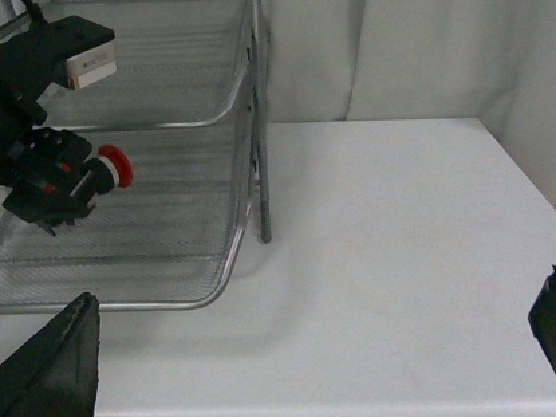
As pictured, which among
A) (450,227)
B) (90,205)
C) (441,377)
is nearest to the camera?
(90,205)

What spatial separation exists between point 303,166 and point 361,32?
7.45 inches

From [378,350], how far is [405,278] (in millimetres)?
92

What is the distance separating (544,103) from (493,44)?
0.338 ft

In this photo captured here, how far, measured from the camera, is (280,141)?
2.308 feet

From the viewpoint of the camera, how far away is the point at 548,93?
2.292 ft

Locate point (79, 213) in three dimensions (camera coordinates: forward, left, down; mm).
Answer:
(332, 125, 3)

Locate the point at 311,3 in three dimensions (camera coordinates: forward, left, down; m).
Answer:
(0.649, -0.041, -0.254)

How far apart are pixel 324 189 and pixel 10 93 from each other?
39.1cm

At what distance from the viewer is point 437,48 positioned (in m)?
0.695

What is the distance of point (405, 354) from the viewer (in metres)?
0.425

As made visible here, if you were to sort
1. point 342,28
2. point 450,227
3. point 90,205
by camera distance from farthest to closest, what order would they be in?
1. point 342,28
2. point 450,227
3. point 90,205

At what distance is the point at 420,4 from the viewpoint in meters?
0.654

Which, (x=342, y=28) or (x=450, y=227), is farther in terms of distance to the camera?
(x=342, y=28)

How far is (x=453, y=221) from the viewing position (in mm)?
568

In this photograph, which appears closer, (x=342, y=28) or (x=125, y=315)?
(x=125, y=315)

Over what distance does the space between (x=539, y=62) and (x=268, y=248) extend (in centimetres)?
44.2

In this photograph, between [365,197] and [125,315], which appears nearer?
[125,315]

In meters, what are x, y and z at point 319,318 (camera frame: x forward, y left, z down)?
(0.456, -0.034, 0.092)

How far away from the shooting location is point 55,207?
0.319 metres

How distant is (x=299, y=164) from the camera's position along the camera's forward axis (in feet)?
2.164

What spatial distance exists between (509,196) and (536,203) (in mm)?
28

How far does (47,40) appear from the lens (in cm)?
30.1
